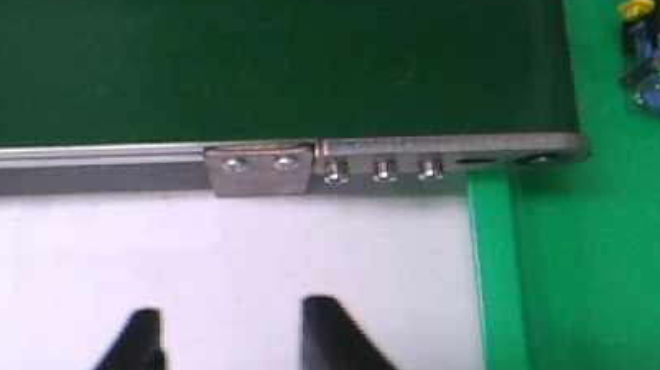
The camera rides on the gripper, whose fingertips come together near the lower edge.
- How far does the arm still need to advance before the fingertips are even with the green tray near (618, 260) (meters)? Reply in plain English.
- 0.165 m or so.
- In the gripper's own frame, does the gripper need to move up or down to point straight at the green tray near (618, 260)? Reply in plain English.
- It's down in the gripper's frame.
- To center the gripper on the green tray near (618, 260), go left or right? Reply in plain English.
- Right, I think.
